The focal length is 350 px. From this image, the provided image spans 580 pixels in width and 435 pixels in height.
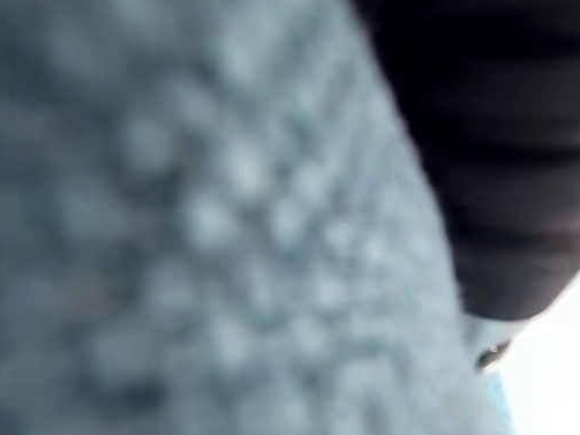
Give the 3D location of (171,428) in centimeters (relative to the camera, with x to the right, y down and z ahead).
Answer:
(-1.3, 2.3, 3.7)

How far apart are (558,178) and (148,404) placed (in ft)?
0.33

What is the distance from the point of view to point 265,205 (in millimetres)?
38

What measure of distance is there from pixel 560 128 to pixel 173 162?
3.13 inches

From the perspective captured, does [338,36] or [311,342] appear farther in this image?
[338,36]

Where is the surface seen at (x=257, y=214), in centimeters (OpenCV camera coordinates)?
(-0.4, 0.0, 4.4)

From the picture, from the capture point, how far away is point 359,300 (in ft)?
0.13

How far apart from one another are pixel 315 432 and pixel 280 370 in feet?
0.04

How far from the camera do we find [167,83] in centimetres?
4.9

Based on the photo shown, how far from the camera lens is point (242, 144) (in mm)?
52

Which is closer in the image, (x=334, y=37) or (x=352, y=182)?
(x=352, y=182)

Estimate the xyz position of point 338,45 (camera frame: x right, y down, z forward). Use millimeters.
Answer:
(9, -30, 64)

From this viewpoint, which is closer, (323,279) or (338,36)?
(323,279)

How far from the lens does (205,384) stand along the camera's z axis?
4.1 centimetres

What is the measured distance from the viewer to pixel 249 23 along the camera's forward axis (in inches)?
2.12

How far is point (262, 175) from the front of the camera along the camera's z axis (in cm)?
3.9

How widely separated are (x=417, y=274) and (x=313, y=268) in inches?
0.66

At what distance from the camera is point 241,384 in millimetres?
42

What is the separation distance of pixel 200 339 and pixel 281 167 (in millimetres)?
24

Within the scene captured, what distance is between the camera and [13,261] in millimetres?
39
